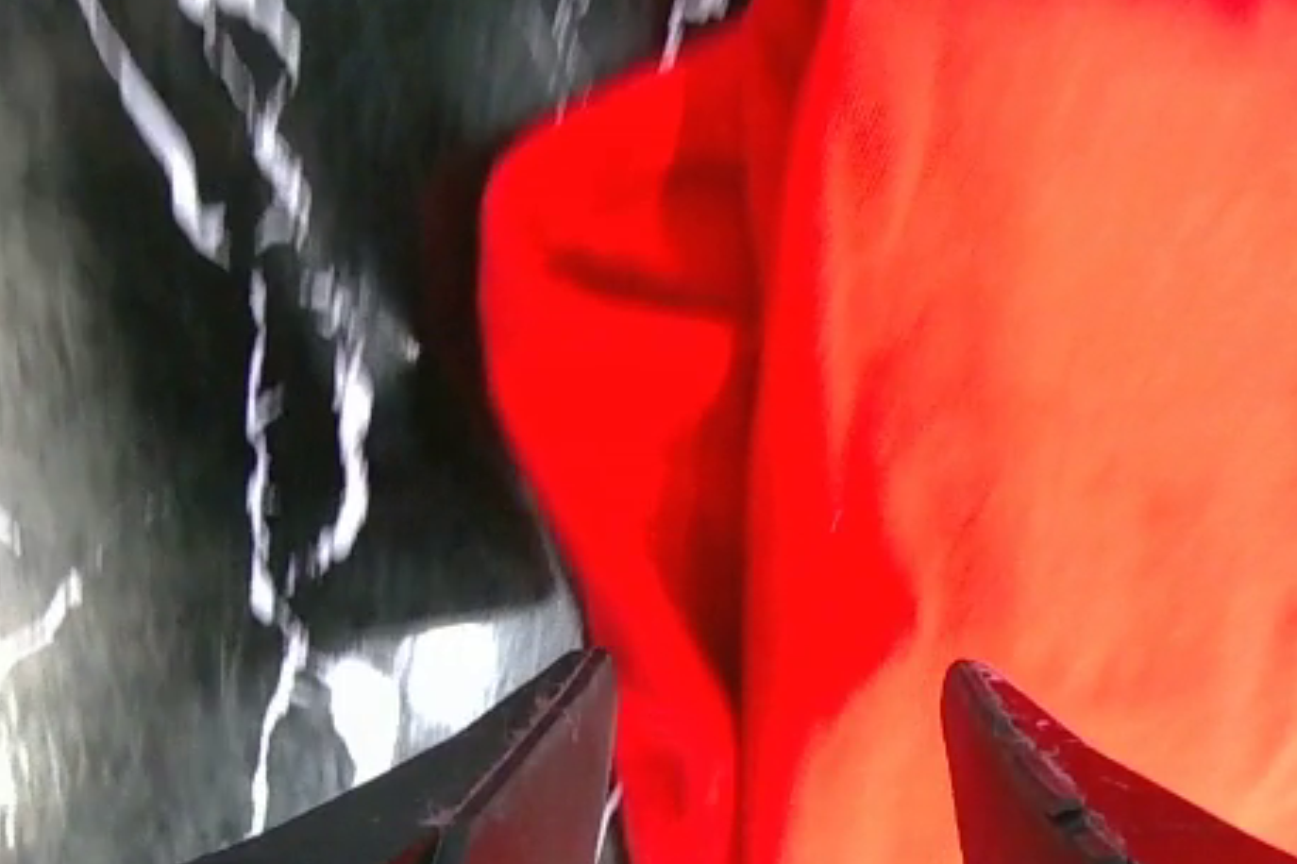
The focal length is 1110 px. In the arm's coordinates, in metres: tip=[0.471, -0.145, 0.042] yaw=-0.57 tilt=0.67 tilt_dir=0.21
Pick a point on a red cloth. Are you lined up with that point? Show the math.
Red cloth: pixel (1136, 327)
Going straight down, the gripper lands at: (765, 674)
Error right in the picture ≈ 0.065 m
Error up in the picture ≈ 0.042 m
Picture right, in the arm's axes = (cos(yaw), sin(yaw)) = (cos(-0.57), sin(-0.57)) = (0.842, -0.540)
Picture up, in the arm's axes = (-sin(yaw), cos(yaw)) = (0.540, 0.842)
Move = error right × picture right + error up × picture up = 0.065 × (0.842, -0.540) + 0.042 × (0.540, 0.842) = (0.077, 0.000) m
New position = tip + move = (0.471, -0.145) + (0.077, 0.000) = (0.548, -0.145) m
Length of the move = √(0.077² + 0.000²) = 0.077 m
Lined up (within 0.02 m)? 0.077 ≥ 0.02, so no
